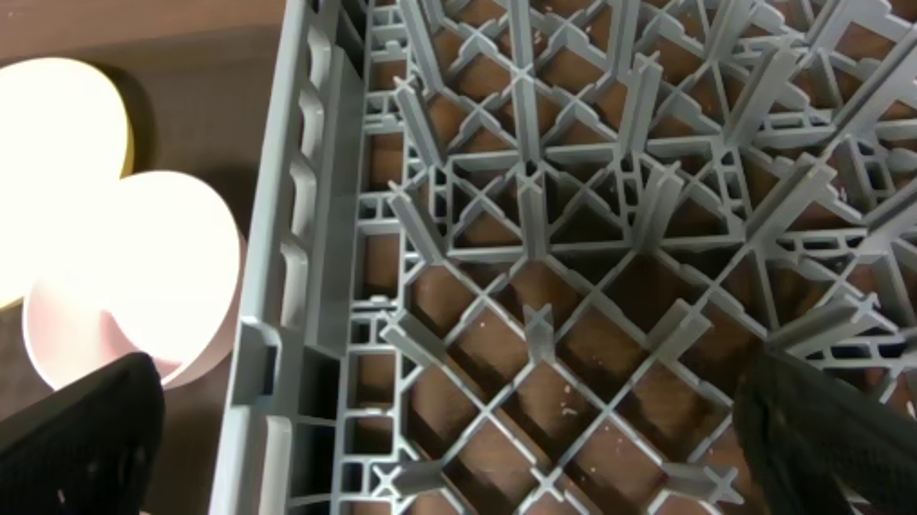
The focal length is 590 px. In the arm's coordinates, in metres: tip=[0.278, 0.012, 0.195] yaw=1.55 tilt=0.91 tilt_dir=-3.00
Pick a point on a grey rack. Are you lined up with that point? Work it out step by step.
Grey rack: pixel (711, 129)
Going straight down, the gripper lands at: (524, 453)
Error right in the image: about 0.109 m
Error up in the image: about 0.157 m
Image right, in the arm's axes = (cos(yaw), sin(yaw)) = (cos(1.55), sin(1.55)) = (0.021, 1.000)
Image up, in the arm's axes = (-sin(yaw), cos(yaw)) = (-1.000, 0.021)
Move = error right * image right + error up * image up = 0.109 * (0.021, 1.000) + 0.157 * (-1.000, 0.021) = (-0.155, 0.112) m
Goal = tip + move = (0.278, 0.012) + (-0.155, 0.112) = (0.123, 0.124) m
Length of the move = sqrt((-0.155)^2 + 0.112^2) = 0.191 m
Lined up (within 0.02 m)? 0.191 >= 0.02, so no
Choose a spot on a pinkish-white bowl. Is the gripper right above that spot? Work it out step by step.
Pinkish-white bowl: pixel (138, 282)
Going straight down, the gripper lands at: (524, 453)
Error right in the image: about -0.213 m
Error up in the image: about 0.087 m
Image right, in the arm's axes = (cos(yaw), sin(yaw)) = (cos(1.55), sin(1.55)) = (0.021, 1.000)
Image up, in the arm's axes = (-sin(yaw), cos(yaw)) = (-1.000, 0.021)
Move = error right * image right + error up * image up = -0.213 * (0.021, 1.000) + 0.087 * (-1.000, 0.021) = (-0.091, -0.211) m
Goal = tip + move = (0.278, 0.012) + (-0.091, -0.211) = (0.187, -0.199) m
Length of the move = sqrt((-0.091)^2 + (-0.211)^2) = 0.230 m
Lined up (within 0.02 m)? 0.230 >= 0.02, so no
